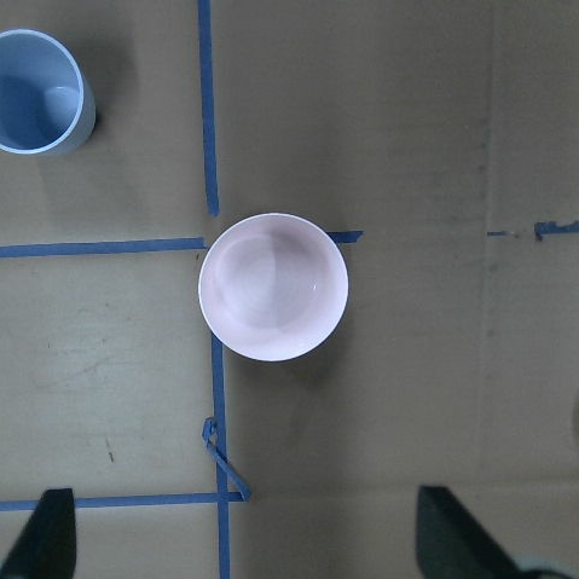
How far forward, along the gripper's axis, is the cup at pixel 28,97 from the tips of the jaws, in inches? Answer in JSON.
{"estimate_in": 12.2}
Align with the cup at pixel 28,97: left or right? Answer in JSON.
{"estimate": "left"}
